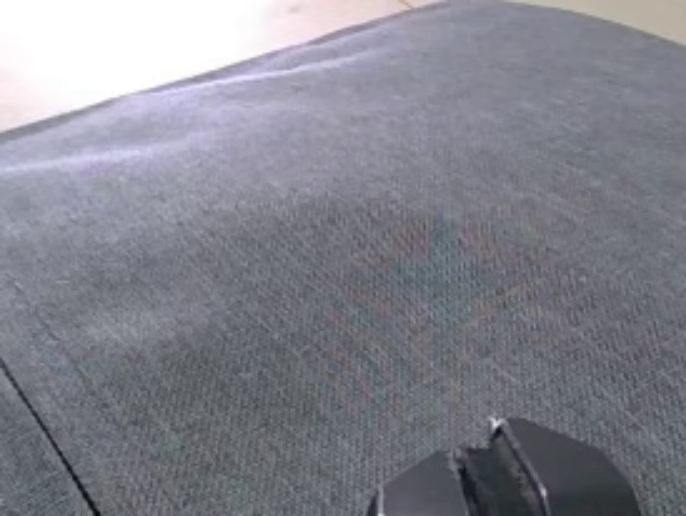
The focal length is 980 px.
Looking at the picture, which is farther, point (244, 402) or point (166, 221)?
point (166, 221)

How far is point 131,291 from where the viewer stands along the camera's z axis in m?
0.150

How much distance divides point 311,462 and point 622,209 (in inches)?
3.10

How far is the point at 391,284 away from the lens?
0.486 feet

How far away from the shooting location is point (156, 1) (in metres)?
0.404

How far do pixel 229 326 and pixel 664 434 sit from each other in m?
0.062

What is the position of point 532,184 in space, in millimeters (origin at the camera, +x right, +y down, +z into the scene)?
(33, -13, 174)

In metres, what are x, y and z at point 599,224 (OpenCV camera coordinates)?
(0.042, -0.005, 0.162)

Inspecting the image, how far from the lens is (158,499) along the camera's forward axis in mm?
118

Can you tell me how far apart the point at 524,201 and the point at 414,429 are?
0.061 m

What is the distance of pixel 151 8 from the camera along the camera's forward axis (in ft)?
1.300

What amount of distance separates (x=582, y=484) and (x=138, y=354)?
78 millimetres

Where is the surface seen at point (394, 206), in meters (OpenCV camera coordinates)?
(0.009, -0.008, 0.167)

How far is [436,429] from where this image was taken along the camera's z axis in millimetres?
120

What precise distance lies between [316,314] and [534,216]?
0.045 meters

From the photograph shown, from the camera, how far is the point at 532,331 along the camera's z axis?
0.451 ft

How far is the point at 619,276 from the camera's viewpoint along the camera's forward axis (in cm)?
14.9

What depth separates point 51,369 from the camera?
0.143 meters

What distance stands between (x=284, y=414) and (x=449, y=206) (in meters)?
0.058
